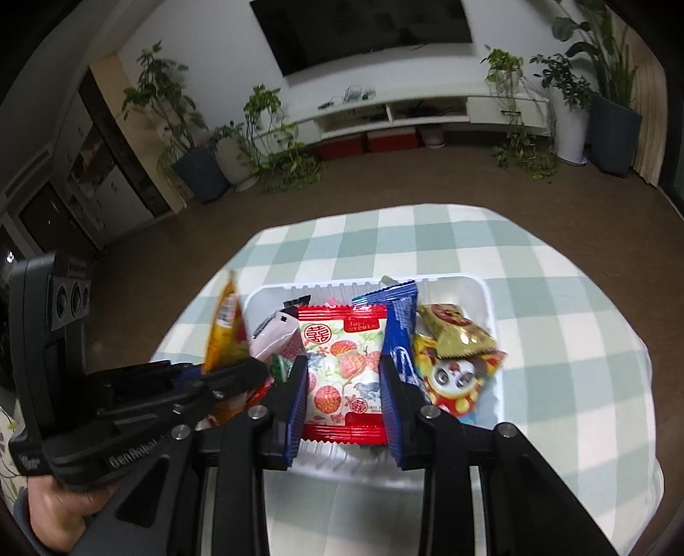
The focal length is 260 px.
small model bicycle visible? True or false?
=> false
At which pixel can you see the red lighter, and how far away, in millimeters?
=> No red lighter in view, so I can't say.
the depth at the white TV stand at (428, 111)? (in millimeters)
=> around 1317 mm
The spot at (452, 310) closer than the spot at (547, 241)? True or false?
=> true
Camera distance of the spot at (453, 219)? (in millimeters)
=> around 335 mm
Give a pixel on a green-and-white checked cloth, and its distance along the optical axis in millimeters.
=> (556, 300), 216 mm
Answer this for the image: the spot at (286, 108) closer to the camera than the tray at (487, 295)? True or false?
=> false
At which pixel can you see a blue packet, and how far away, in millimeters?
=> (400, 325), 190 mm
